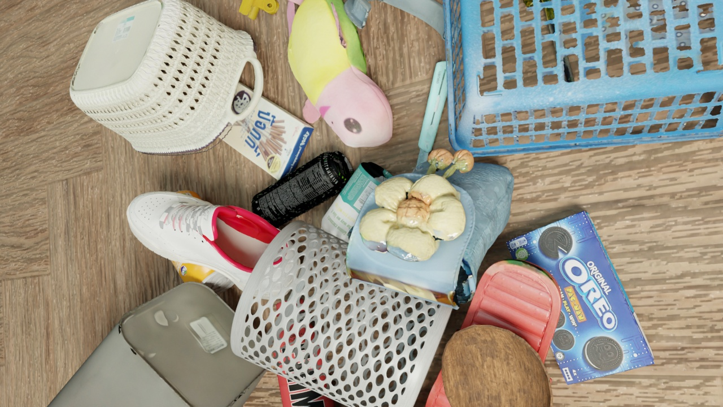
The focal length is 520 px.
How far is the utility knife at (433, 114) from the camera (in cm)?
59.1
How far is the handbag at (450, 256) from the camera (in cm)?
48.5
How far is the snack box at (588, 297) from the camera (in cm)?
50.2
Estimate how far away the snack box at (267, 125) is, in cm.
70.5
